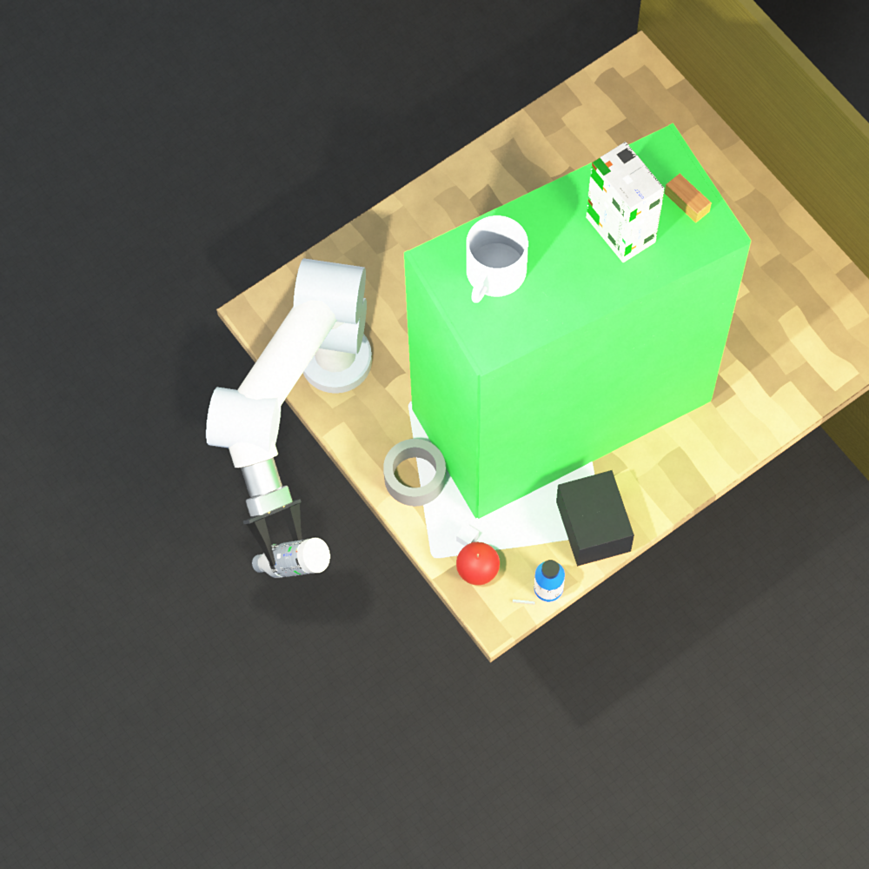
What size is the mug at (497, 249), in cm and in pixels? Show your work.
True size ≈ 11.9 cm
Edges: (497, 216), (497, 295)
Size in pixels = 295 - 216 = 79 px
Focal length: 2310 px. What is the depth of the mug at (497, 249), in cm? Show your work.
Distance = focal length × true size / size in pixels = 2310 × 11.9 / 79 = 348.0 cm
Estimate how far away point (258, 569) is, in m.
3.91
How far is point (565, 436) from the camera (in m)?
3.86
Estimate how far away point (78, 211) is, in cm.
500.0
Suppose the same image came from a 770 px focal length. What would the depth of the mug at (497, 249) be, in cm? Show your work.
Distance = focal length × true size / size in pixels = 770 × 11.9 / 79 = 116.0 cm
